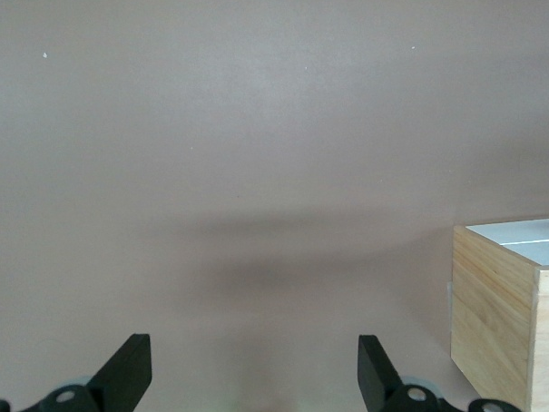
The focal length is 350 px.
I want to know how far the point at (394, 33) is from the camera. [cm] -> About 52.6 cm.
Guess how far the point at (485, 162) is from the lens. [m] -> Somewhere near 0.567 m.
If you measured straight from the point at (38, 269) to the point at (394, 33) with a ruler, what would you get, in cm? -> About 70.2 cm.
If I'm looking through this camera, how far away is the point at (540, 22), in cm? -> It's roughly 52.2 cm from the lens.
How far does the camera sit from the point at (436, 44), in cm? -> The camera is 52.9 cm from the point at (436, 44).
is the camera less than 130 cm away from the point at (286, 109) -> Yes.
